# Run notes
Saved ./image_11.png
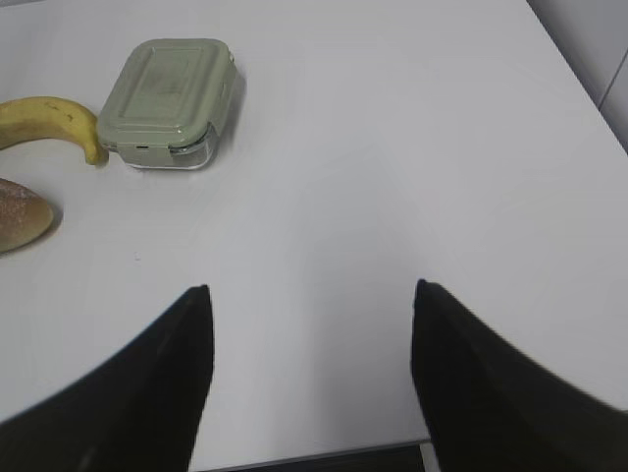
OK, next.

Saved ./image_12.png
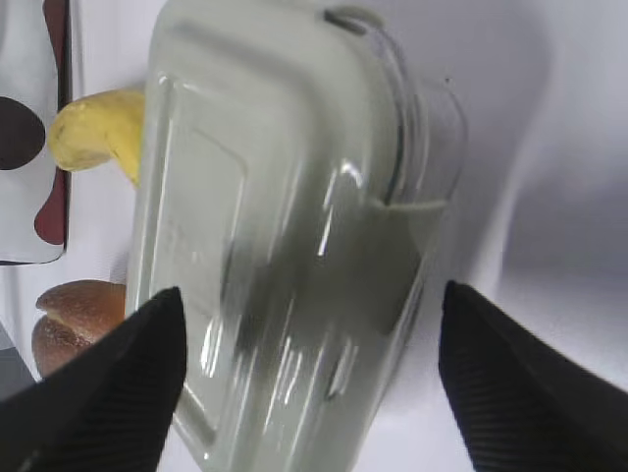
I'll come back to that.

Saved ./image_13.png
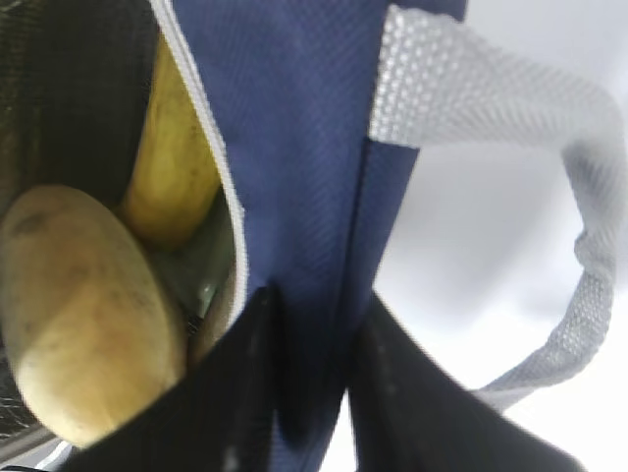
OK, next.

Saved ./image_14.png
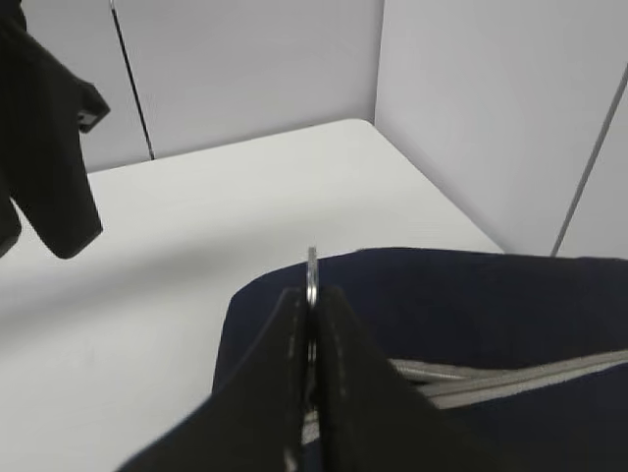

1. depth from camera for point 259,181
About 66.2 cm from the camera.
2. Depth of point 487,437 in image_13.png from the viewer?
6.2 cm or so.
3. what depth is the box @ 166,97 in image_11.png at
Roughly 42.2 cm.
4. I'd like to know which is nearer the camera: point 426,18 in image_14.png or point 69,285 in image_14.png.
I'd say point 69,285 in image_14.png.
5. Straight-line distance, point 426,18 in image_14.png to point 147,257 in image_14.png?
Looks like 44.3 cm.
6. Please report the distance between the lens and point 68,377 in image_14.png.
The depth is 42.3 cm.
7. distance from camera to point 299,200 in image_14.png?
62.5 cm.
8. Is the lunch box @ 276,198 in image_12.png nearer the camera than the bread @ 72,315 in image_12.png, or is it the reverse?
That's the lunch box.
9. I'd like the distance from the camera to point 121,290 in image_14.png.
Looks like 50.4 cm.
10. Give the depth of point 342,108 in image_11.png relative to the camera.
Point 342,108 in image_11.png sits about 47.5 cm away.
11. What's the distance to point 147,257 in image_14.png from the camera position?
Maybe 54.5 cm.
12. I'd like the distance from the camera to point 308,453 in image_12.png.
It's roughly 12.9 cm from the lens.
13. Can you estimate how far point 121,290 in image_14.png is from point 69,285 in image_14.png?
roughly 5.9 cm
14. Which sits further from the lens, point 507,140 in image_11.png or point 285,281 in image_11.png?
Looks like point 507,140 in image_11.png.
